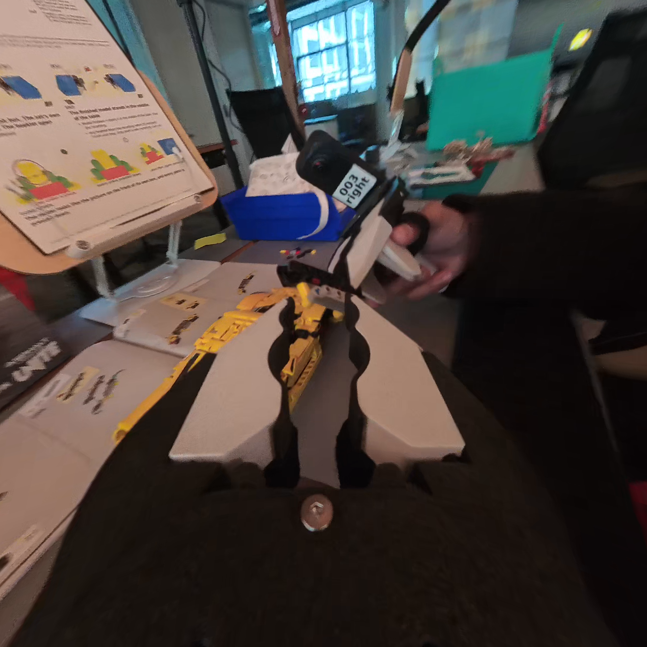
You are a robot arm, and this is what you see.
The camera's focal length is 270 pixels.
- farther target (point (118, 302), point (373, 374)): point (118, 302)
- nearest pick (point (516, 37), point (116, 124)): point (116, 124)
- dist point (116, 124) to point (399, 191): 18 inches
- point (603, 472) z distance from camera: 6 inches
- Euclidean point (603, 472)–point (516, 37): 281 inches
